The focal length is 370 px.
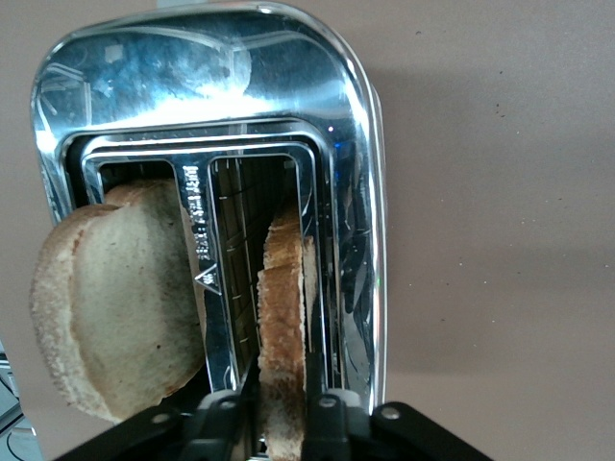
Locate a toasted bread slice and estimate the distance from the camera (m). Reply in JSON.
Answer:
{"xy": [283, 336], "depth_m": 0.132}

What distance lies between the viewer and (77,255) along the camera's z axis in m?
0.13

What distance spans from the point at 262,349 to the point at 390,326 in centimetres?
24.4

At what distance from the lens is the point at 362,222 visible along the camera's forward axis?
0.476ft

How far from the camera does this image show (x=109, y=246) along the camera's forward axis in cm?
14.4

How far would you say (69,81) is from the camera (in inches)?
5.75

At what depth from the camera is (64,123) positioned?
15.1 centimetres

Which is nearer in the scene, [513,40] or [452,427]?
[513,40]

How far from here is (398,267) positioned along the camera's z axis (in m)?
0.34

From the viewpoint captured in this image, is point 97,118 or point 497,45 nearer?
point 97,118

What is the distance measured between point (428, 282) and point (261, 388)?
0.772 ft

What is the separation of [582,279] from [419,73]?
0.22m

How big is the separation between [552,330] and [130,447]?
13.83 inches

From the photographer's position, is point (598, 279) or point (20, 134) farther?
point (20, 134)

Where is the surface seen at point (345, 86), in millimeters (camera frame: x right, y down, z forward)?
(12, -52, 131)

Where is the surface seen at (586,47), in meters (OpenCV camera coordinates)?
(0.197, -0.133, 0.263)

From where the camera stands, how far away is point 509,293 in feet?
1.07

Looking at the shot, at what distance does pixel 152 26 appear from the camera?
5.32 inches
